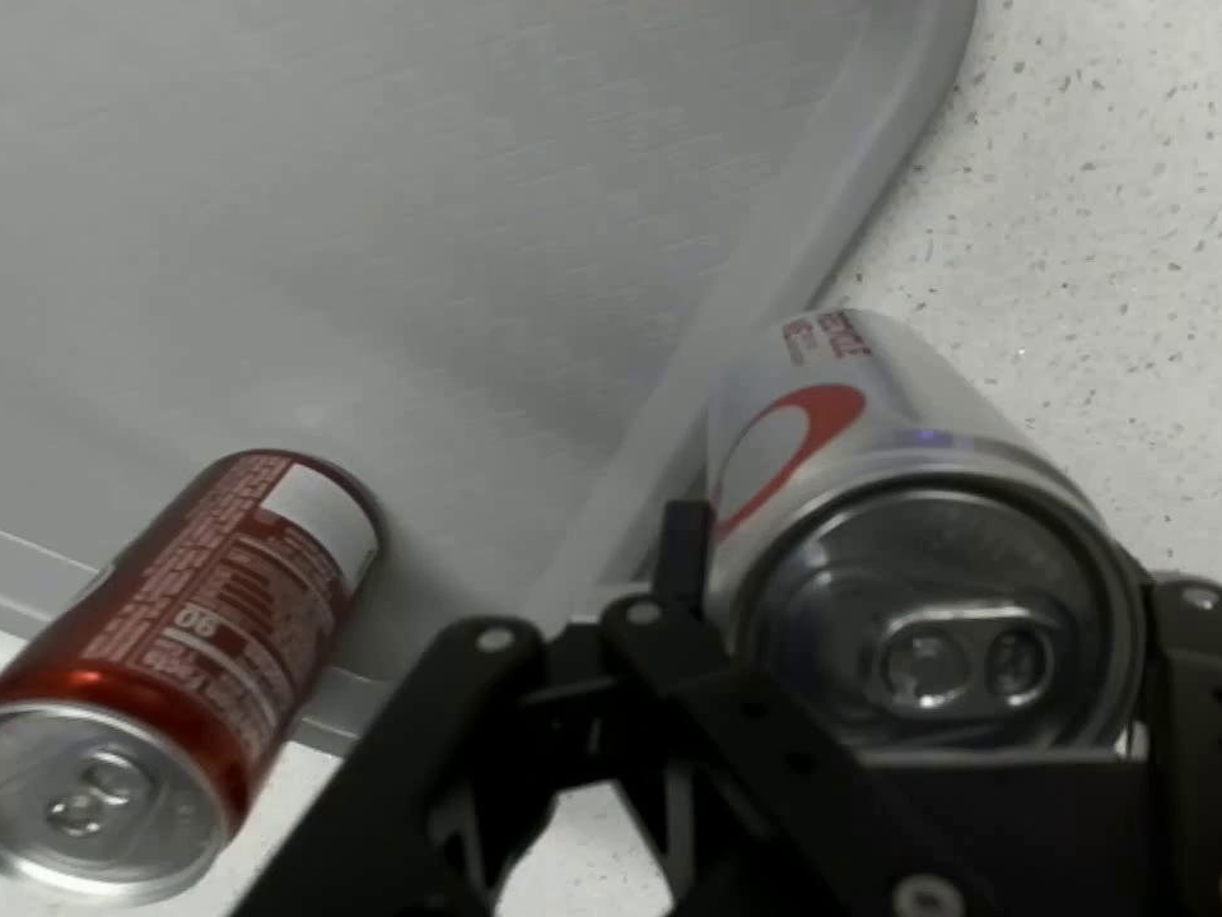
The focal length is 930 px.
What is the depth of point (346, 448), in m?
0.263
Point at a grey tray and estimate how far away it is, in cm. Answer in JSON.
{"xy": [391, 237], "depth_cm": 23.6}
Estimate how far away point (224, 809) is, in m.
0.184
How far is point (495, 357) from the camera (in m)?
0.251
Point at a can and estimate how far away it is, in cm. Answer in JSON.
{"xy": [120, 736], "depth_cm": 17.3}
